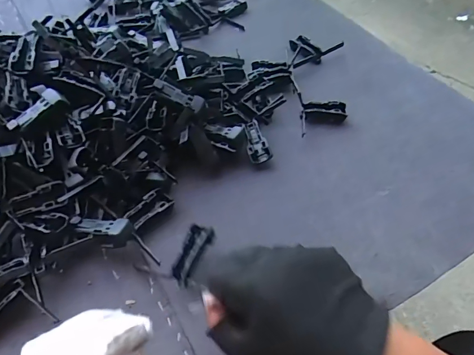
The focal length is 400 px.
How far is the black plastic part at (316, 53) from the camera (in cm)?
50.7
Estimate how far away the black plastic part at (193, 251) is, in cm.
30.2
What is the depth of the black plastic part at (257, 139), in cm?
39.6
